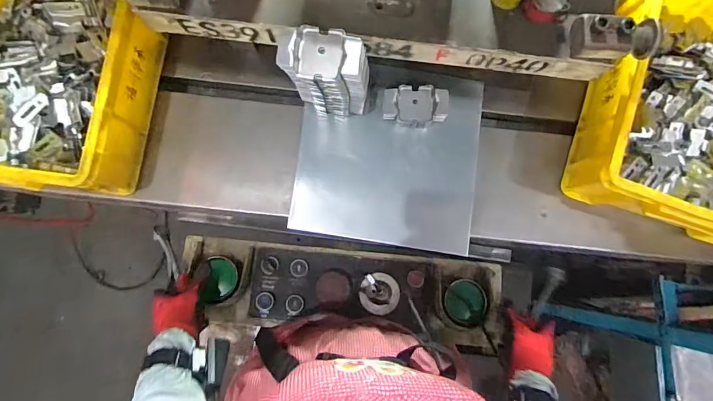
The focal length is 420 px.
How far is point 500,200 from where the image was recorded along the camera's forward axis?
0.65m

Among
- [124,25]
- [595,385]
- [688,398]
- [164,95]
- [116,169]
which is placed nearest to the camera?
[124,25]

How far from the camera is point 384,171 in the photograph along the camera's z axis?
2.013 feet

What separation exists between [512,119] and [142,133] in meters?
0.56

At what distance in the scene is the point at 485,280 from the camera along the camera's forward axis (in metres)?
0.71

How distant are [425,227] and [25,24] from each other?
0.64m

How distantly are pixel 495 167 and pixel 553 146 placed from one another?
9.3 centimetres

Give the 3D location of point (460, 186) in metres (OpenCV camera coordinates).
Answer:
(0.154, -0.021, 0.620)

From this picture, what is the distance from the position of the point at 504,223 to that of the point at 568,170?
11.9 cm

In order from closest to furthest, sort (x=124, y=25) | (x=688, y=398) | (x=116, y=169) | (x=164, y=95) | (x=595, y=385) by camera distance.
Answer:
(x=124, y=25) < (x=116, y=169) < (x=164, y=95) < (x=688, y=398) < (x=595, y=385)

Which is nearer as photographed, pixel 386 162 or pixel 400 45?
pixel 400 45

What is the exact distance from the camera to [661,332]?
908 millimetres

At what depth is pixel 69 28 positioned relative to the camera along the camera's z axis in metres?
0.61

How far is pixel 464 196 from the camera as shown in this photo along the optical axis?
2.027 ft

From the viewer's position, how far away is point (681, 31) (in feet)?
2.06

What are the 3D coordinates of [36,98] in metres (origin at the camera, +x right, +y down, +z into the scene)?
(-0.443, -0.142, 0.579)

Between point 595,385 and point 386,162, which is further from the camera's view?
point 595,385

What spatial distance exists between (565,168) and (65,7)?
763 mm

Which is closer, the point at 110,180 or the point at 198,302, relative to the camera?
the point at 110,180

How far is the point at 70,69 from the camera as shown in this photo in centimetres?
58.7

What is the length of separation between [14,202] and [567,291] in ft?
4.51

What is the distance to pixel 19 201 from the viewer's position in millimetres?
692

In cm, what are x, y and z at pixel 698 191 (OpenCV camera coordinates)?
(49.1, -1.2, 60.0)
